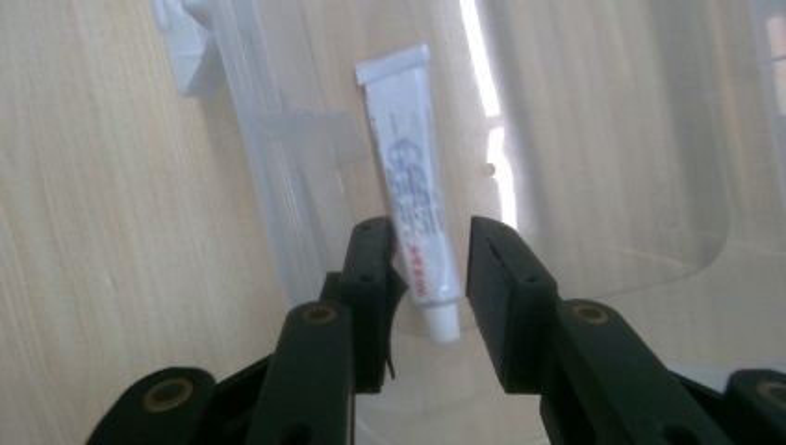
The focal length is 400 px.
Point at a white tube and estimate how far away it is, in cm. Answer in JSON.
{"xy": [392, 76], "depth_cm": 17.7}
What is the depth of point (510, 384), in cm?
7.7
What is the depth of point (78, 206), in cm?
19.5
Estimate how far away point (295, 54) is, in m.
0.188
